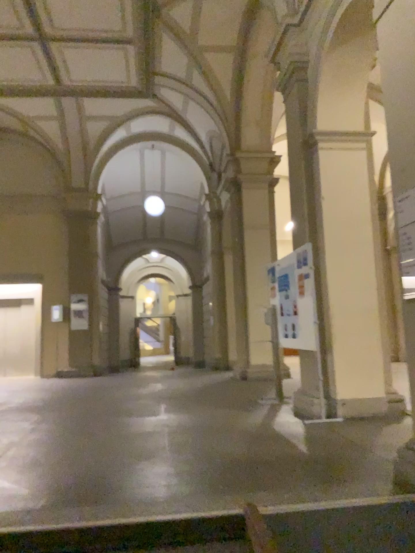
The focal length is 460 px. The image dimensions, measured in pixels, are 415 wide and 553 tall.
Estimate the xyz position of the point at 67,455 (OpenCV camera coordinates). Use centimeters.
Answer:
(-115, 152, 379)

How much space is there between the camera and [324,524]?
2348 mm

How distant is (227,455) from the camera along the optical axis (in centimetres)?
362

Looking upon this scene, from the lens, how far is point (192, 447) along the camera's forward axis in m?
3.92

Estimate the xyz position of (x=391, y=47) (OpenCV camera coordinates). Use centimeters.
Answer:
(118, -143, 296)

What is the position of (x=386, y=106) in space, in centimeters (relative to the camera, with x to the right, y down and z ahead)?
(119, -109, 305)

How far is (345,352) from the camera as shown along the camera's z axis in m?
4.93

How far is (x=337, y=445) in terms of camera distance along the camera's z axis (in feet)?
12.5

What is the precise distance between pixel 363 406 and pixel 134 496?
2.94 metres

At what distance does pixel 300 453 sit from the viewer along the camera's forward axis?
11.8 feet

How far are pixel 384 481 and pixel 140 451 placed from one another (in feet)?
6.33

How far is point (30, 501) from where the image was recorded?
2.86m

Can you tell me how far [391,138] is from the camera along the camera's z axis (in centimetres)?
308

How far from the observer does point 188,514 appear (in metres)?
2.55
